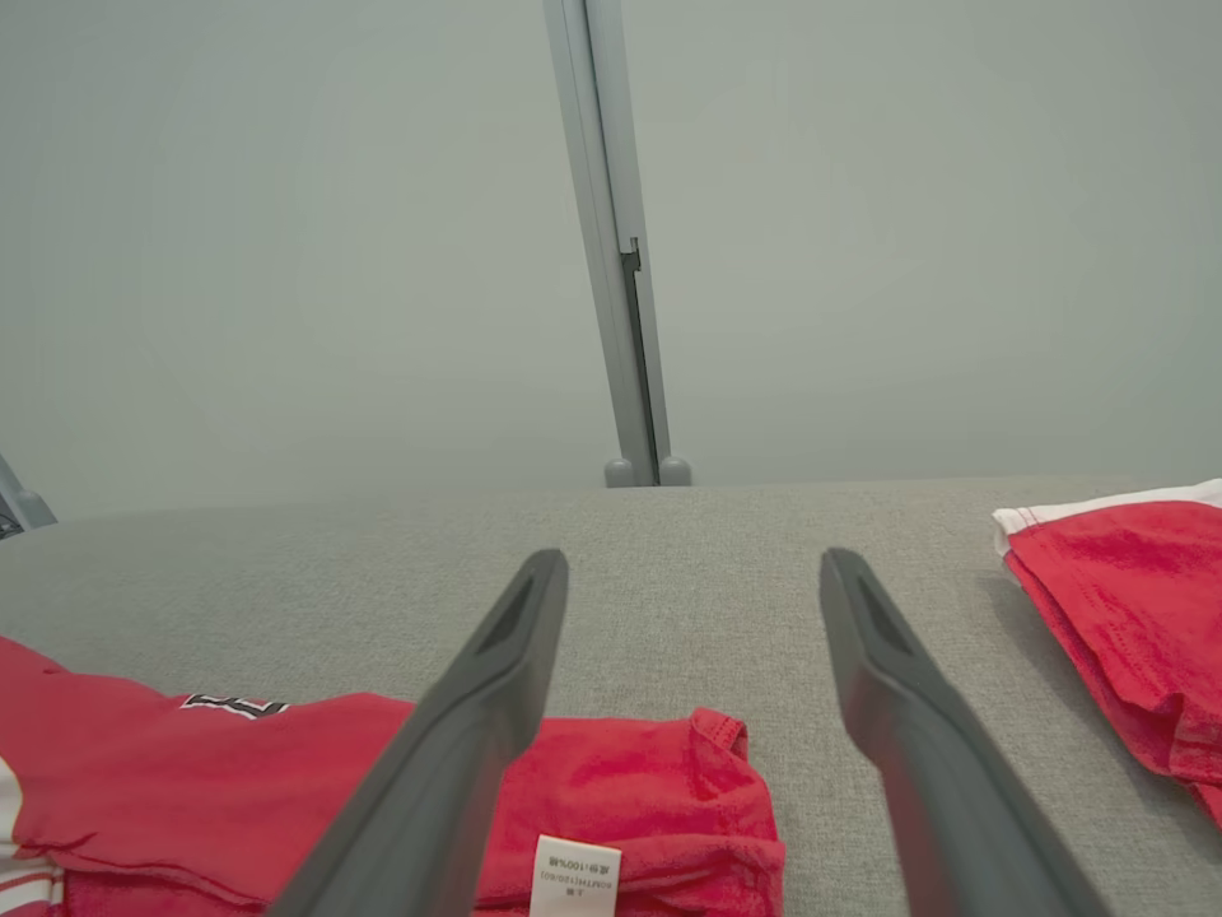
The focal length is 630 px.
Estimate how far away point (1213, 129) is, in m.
0.560
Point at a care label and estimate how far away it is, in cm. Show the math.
Position in the image: (577, 867)
Opposite edges: (533, 875), (616, 884)
Apparent span = √((616 − 533)² + (884 − 875)²) = 83 px
True span ≈ 2.6 cm
Depth = focal length × true span ÷ apparent span = 630 × 2.6 ÷ 83 = 19.7 cm
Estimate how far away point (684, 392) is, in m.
0.771
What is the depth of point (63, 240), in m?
0.775
